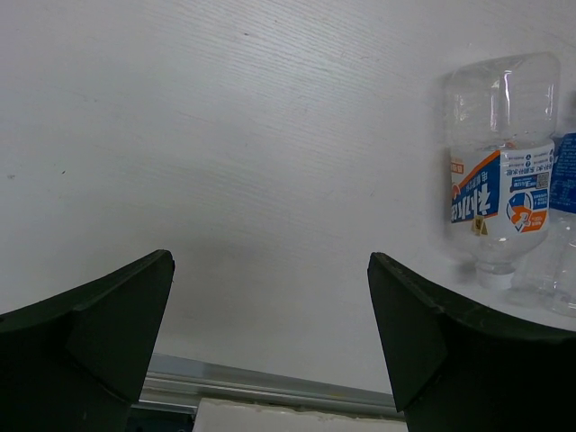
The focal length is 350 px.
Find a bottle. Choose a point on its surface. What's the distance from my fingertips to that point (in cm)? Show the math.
Where the fingertips would meet: at (268, 259), depth ≈ 14.9 cm
Bottle: at (500, 99), depth ≈ 28.4 cm
Forward = object depth − fingertip depth = 28.4 − 14.9 = 13.5 cm
Right of the fingertips ≈ 18.4 cm
Down from the fingertips ≈ -11.4 cm
Straight-line distance = √(forward² + right² + down²) = √(13.5² + 18.4² + (-11.4)²) = 25.5 cm
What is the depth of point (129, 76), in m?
0.27
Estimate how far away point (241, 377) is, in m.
0.35
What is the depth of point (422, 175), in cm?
32.4
